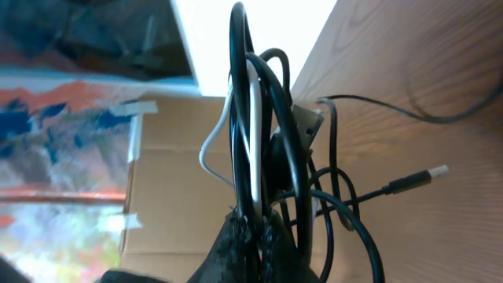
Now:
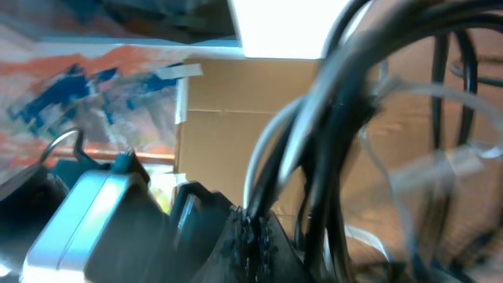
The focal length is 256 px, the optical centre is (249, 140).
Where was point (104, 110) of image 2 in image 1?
[47, 147]
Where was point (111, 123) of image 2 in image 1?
[54, 161]
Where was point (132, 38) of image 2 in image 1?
[84, 74]
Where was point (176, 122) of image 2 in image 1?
[128, 160]
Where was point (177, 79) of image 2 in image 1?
[131, 116]
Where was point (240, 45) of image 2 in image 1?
[196, 85]
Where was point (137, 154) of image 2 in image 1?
[83, 195]
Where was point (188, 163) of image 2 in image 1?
[140, 202]
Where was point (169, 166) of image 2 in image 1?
[119, 206]
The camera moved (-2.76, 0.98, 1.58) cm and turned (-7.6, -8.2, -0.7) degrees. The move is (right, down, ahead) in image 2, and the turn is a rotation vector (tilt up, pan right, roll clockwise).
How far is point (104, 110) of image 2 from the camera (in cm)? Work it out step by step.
Match in image 1: (47, 147)
Lens distortion: small
With the camera's turn undone = (47, 147) rotated by (7.6, 8.2, 0.7) degrees = (100, 112)
Parallax in x = 100 − 104 = -4 px, too small to triangulate
Depth ≈ 106.0 cm
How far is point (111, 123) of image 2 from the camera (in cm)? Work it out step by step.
Match in image 1: (54, 161)
Lens distortion: small
With the camera's turn undone = (54, 161) rotated by (7.6, 8.2, 0.7) degrees = (107, 125)
Parallax in x = 107 − 111 = -4 px, too small to triangulate
Depth ≈ 105.2 cm
